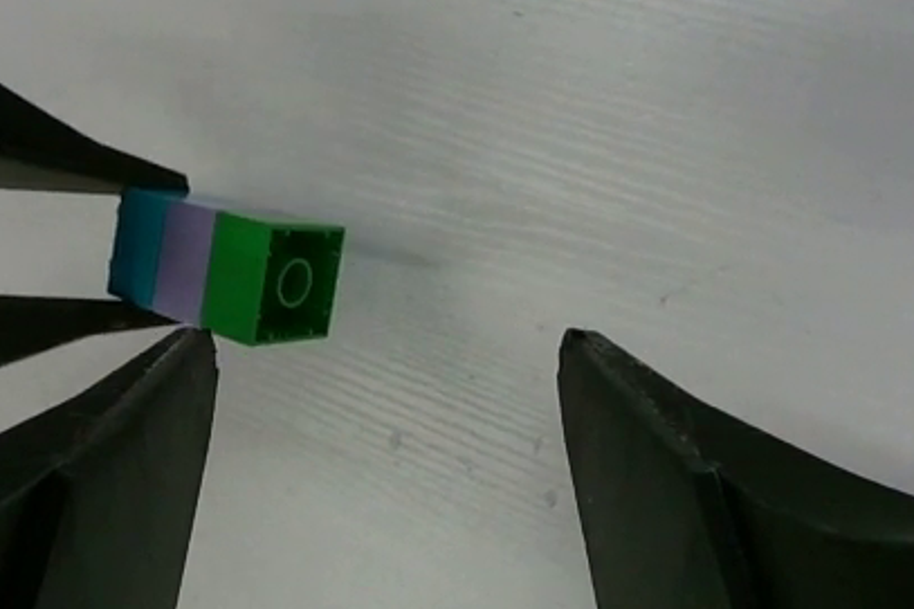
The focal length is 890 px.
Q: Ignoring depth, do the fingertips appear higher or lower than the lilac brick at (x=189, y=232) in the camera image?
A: Lower
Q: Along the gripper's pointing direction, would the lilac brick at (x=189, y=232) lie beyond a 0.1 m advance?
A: No
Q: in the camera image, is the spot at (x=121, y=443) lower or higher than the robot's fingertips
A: Lower
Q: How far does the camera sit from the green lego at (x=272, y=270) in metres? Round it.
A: 0.23
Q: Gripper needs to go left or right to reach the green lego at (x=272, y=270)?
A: left
